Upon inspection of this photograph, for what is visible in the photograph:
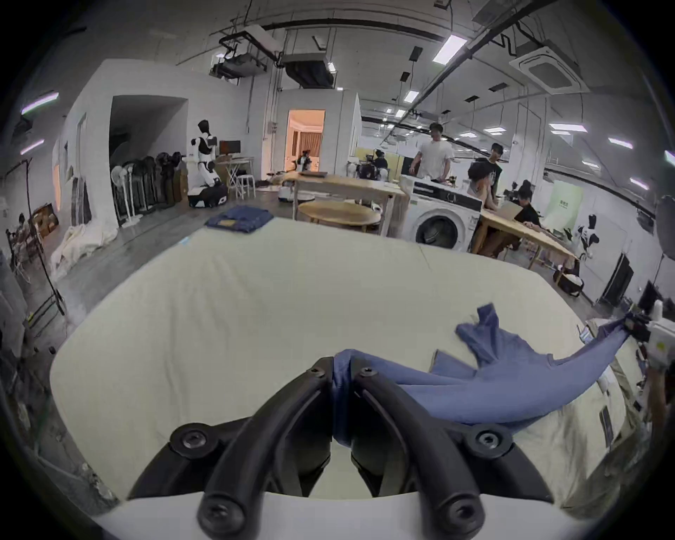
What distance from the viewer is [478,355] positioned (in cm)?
35.8

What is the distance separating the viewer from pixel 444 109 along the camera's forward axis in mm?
5931

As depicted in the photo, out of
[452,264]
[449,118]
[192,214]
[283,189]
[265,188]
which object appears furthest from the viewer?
[449,118]

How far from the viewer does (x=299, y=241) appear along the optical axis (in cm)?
75.5

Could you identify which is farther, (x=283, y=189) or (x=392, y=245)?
(x=283, y=189)

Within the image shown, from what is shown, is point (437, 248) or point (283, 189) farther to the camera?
point (283, 189)

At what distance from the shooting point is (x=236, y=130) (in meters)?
4.204

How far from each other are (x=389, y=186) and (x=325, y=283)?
124.0 cm

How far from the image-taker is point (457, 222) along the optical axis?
1297 mm

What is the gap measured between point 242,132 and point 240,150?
2.383 ft

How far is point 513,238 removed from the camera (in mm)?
1881

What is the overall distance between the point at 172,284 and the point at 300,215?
140.3 centimetres

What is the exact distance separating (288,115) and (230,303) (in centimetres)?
653.1

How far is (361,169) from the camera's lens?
2.460 m

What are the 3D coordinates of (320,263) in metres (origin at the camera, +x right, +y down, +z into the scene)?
(-0.055, -0.021, 0.627)

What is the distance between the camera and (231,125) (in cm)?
393.7

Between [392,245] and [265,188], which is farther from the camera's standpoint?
[265,188]

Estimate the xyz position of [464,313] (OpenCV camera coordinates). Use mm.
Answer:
(365, 124, 497)

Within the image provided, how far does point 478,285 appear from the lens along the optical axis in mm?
648

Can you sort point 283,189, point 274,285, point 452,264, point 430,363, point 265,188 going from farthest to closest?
1. point 265,188
2. point 283,189
3. point 452,264
4. point 274,285
5. point 430,363

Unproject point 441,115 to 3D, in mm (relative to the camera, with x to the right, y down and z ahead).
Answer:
(4451, -6634, 6128)

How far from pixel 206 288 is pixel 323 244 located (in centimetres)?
44.9

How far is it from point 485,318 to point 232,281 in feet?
2.218
